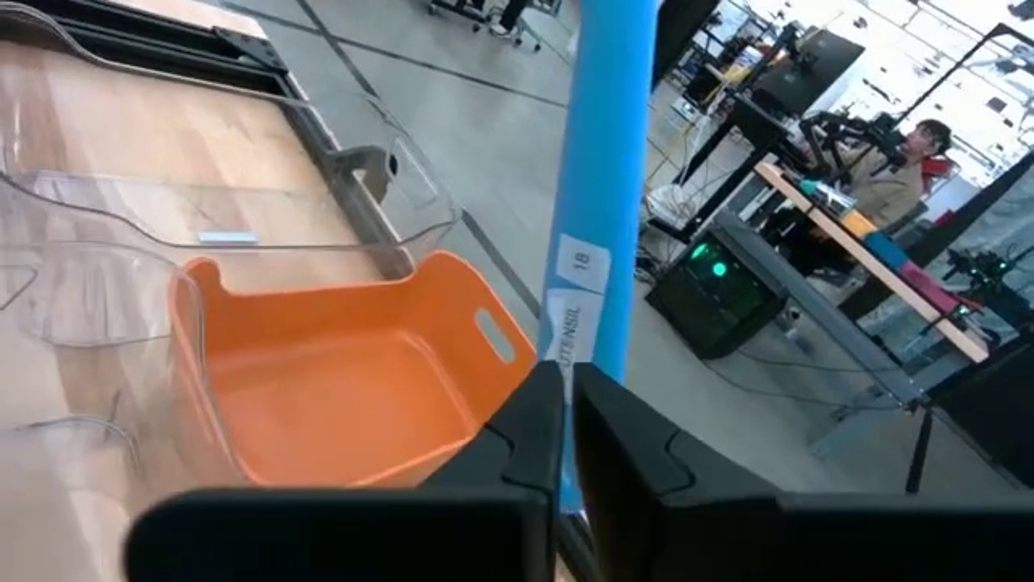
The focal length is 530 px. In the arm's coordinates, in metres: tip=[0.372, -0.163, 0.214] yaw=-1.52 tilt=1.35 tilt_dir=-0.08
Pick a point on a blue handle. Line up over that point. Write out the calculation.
Blue handle: pixel (601, 193)
Spot straight below the gripper: (568, 382)
Offset right in the image ≈ -0.017 m, after correcting for the viewing angle (in raw pixels, the point is right of the landing spot)
Offset up in the image ≈ 0.007 m
Image right, in the arm's axes = (cos(yaw), sin(yaw)) = (cos(-1.52), sin(-1.52)) = (0.051, -0.999)
Image up, in the arm's axes = (-sin(yaw), cos(yaw)) = (0.999, 0.051)
Move = offset right × image right + offset up × image up = -0.017 × (0.051, -0.999) + 0.007 × (0.999, 0.051) = (0.006, 0.017) m
Goal = tip + move = (0.372, -0.163) + (0.006, 0.017) = (0.378, -0.146) m
Length of the move = √(0.006² + 0.017²) = 0.018 m
Lined up to begin with (within 0.02 m)? 0.018 < 0.02, so yes
